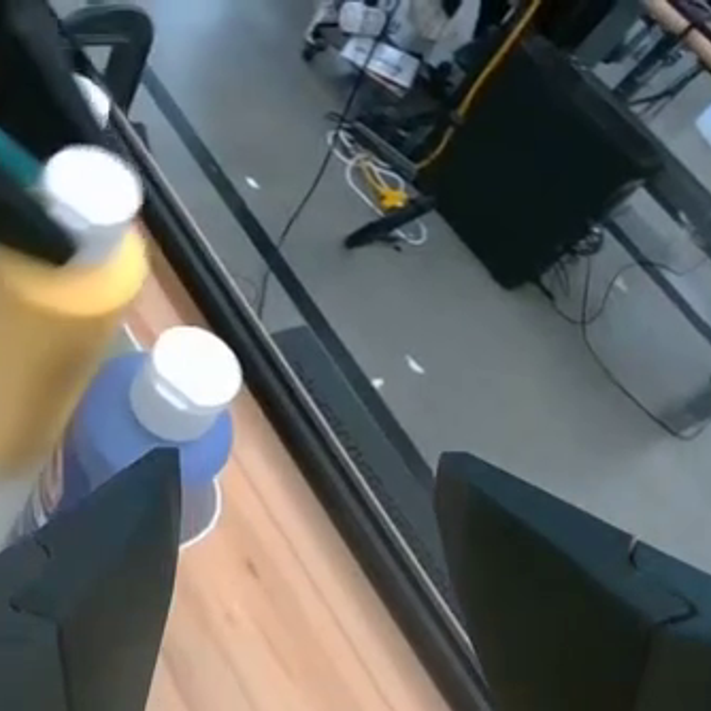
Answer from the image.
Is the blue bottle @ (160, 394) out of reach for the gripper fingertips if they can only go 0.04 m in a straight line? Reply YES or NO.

YES

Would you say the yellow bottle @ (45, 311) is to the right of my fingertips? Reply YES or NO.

NO

